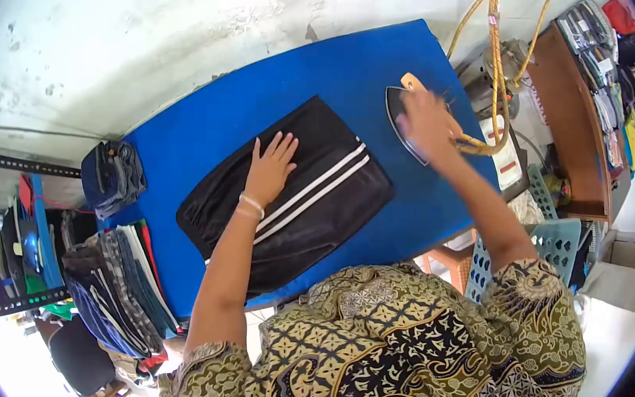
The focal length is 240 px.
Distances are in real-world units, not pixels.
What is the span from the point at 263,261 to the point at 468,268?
2.685ft

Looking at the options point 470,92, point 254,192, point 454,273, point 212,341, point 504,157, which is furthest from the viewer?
point 470,92

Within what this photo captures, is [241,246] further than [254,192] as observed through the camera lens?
No

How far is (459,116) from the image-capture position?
499 mm

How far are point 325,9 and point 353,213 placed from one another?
0.462 metres

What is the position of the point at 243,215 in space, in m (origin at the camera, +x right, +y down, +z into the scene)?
(-0.123, 0.030, 0.388)

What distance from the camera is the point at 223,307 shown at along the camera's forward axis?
0.279 m

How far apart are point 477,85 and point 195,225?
52.97 inches

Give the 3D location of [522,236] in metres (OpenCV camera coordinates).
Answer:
(0.302, 0.065, 0.253)

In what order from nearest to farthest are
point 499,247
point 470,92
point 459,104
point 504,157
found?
point 499,247
point 459,104
point 504,157
point 470,92

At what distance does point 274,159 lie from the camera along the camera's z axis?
1.589 feet

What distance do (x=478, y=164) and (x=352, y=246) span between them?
1.198 feet

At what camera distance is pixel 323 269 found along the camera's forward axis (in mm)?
539

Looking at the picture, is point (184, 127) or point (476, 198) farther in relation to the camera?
point (184, 127)

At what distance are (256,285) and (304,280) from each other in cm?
11.5

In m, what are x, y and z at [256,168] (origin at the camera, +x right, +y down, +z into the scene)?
(-0.124, -0.061, 0.475)

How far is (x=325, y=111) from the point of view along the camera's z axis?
53.2cm

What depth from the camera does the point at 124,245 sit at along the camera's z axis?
18.47 inches

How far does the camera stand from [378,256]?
532 mm

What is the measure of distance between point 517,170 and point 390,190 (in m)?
0.470

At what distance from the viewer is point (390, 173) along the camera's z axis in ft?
1.734

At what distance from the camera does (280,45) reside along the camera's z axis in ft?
1.627
